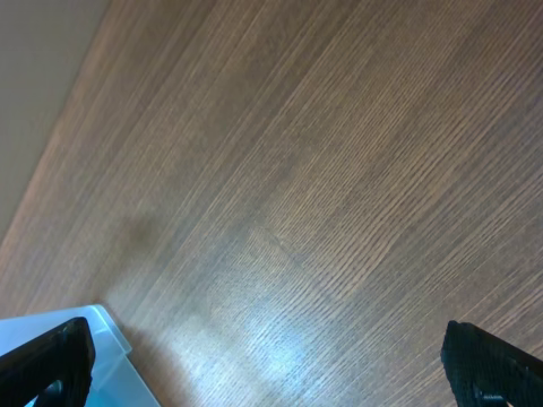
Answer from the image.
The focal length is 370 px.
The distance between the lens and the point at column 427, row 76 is 26.1 centimeters.
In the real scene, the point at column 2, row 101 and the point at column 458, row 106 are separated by 45.4 centimeters, point to point.
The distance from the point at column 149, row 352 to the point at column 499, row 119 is 37.2 centimeters.
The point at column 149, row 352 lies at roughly 37.6 centimeters from the camera.
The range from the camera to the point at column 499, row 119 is 24.1 centimeters.
